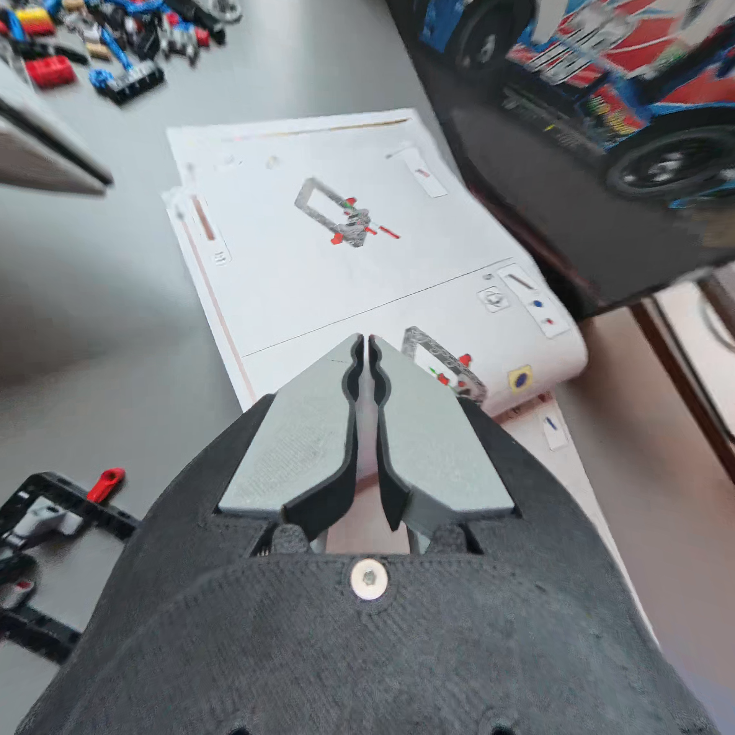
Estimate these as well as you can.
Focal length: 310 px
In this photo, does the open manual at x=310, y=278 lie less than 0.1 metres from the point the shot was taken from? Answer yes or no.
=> No.
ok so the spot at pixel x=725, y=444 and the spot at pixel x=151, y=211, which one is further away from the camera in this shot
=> spot at pixel x=725, y=444
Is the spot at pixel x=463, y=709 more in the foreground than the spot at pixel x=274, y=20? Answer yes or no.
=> Yes.
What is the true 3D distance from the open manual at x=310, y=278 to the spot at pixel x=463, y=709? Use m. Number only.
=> 0.181
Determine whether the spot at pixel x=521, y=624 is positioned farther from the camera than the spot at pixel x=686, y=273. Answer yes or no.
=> No.
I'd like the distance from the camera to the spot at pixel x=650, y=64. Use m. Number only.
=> 0.140
